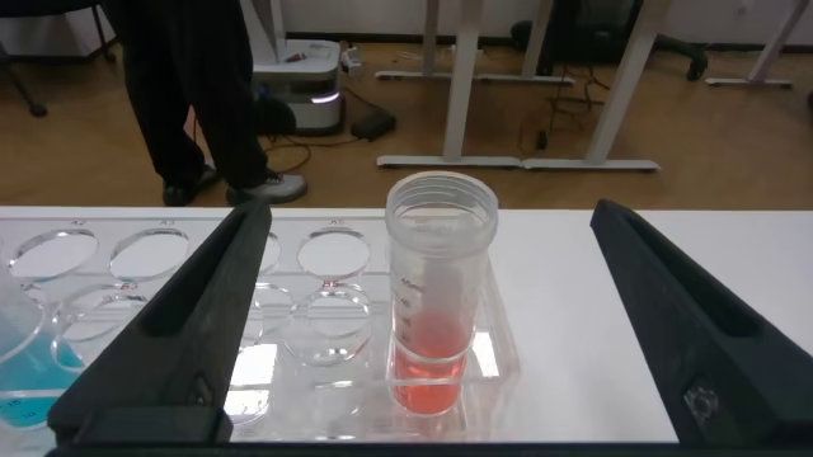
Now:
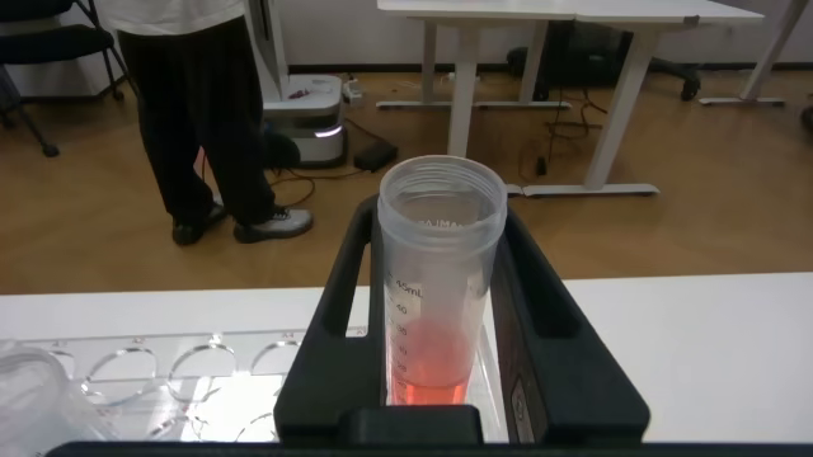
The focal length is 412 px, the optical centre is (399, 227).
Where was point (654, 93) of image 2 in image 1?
[661, 72]
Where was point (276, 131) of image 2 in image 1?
[271, 95]
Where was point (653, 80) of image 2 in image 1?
[661, 59]
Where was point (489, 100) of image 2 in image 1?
[491, 73]
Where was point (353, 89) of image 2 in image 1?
[352, 58]
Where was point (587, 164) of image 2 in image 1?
[588, 140]
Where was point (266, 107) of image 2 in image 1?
[261, 69]
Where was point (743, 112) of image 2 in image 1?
[750, 93]
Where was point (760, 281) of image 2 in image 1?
[776, 212]
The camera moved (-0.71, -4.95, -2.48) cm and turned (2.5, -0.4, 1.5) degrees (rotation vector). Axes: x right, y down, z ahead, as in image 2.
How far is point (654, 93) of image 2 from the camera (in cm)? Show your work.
Match in image 1: (661, 72)
Lens distortion: small
With the camera's turn undone = (661, 72) rotated by (-2.5, 0.4, -1.5) degrees = (657, 85)
Disparity in y = 85 - 93 = -8 px, too small to triangulate
Depth ≈ 271.5 cm
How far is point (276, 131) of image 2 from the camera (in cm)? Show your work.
Match in image 1: (271, 95)
Lens distortion: small
With the camera's turn undone = (271, 95) rotated by (-2.5, 0.4, -1.5) degrees = (273, 118)
Disparity in y = 118 - 131 = -13 px
Pixels from centre = 118 - 227 = -109 px
Depth = (focal length × move down - pixels from centre × move ahead) / disparity = (412 × (-4.95) - (-109) × (-2.48)) / (-13) = (-2039.4 - 270.32) / (-13) = -2309.72 / (-13) = 177.7 cm
